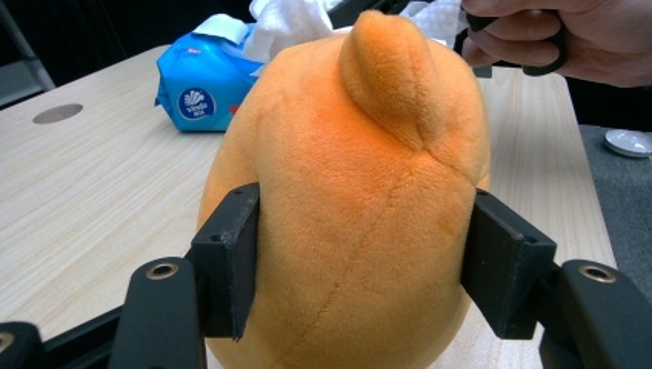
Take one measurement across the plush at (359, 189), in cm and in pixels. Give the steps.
Actual size ≈ 7.7 cm
Endpoints: (205, 189), (474, 189)
Apparent size = 474 − 205 = 269 px
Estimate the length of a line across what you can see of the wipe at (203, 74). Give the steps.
Actual size ≈ 11.4 cm
Endpoints: (174, 123), (236, 20)
Apparent size = √((236 − 174)² + (123 − 20)²) = 120 px
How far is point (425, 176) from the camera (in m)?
0.073
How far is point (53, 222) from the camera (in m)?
0.233
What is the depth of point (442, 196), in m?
0.074
